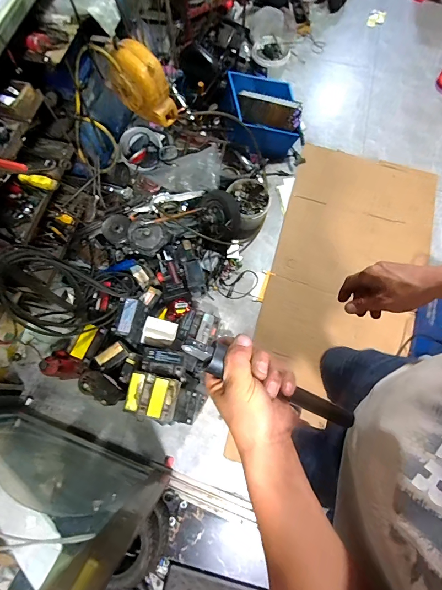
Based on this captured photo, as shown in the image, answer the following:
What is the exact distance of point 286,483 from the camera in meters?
0.312

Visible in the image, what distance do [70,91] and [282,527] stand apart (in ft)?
5.006

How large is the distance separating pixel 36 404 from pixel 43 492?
0.443 m

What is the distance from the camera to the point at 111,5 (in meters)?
0.942

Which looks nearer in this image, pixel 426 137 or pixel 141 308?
pixel 141 308

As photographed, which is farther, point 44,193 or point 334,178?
point 334,178

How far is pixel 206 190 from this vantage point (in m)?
1.510

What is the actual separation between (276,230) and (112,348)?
929mm

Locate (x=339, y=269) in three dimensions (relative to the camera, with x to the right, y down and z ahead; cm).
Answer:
(57.3, -12.1, 153.2)

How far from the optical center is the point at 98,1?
3.027 ft

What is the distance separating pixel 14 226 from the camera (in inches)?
37.92

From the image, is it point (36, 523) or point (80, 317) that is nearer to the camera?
point (36, 523)

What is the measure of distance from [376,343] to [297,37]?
6.099 feet

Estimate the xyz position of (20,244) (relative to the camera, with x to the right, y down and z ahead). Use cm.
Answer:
(-58.8, -14.8, 92.5)

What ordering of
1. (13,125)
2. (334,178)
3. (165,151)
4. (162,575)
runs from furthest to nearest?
(334,178), (165,151), (162,575), (13,125)

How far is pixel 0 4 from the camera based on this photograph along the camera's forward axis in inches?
28.09

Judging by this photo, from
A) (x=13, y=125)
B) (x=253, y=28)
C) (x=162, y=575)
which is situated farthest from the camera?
(x=253, y=28)

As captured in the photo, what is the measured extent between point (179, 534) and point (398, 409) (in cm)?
118.1

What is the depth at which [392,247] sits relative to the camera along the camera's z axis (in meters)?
1.555

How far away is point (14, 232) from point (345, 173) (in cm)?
154.2

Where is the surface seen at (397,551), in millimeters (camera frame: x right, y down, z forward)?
(151, 219, 271)

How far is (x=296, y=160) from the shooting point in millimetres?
1666

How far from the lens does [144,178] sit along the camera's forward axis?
1538 millimetres
